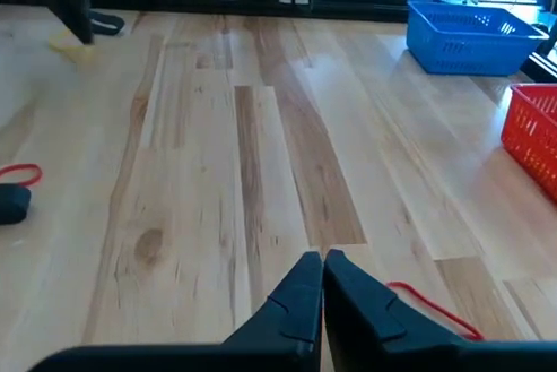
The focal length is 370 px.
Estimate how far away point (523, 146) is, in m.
0.347
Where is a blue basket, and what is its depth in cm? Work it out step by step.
Pixel: (468, 40)
Endpoints: (407, 36), (537, 44)
Apparent span = sqrt((537 - 407)^2 + (44 - 36)^2) = 130 px
Actual span: about 16.1 cm
Distance = focal length * actual span / apparent span = 370 * 16.1 / 130 = 45.8 cm
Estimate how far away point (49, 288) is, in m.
0.219
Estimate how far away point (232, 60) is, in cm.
45.4
